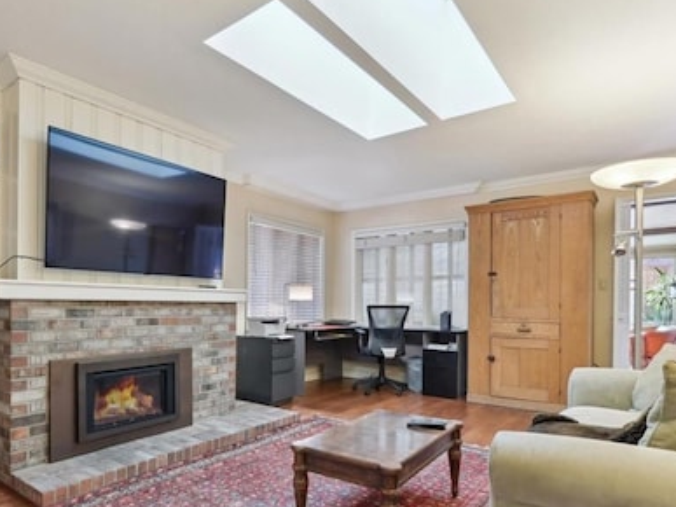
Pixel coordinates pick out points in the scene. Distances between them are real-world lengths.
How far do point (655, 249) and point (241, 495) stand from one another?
959 cm

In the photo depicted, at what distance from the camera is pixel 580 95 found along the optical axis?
3.39 metres

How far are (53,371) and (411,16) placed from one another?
288 cm

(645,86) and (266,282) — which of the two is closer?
(645,86)

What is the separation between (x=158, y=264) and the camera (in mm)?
3197

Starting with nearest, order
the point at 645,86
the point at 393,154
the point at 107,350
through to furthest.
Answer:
the point at 107,350 < the point at 645,86 < the point at 393,154

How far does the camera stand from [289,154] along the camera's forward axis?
14.3ft

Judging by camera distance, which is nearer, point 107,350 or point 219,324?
point 107,350

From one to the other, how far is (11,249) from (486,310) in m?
4.25

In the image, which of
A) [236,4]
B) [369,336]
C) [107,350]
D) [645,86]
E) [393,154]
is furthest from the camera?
[369,336]

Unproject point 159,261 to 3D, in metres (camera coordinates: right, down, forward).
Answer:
(-1.31, 0.06, 3.20)

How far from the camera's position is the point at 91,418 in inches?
103

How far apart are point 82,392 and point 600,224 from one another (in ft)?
16.0

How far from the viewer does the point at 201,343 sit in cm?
350

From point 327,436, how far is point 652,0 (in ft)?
8.08

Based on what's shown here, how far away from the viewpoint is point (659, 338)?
23.0ft

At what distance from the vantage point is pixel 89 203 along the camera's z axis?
2748mm

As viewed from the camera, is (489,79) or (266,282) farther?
(266,282)

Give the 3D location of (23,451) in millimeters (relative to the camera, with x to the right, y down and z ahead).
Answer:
(-1766, 1113, 2275)

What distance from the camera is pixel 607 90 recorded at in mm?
3336

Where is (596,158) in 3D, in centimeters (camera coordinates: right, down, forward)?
(232, -84, 478)

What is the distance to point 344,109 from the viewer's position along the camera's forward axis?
143 inches

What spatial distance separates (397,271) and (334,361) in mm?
1412
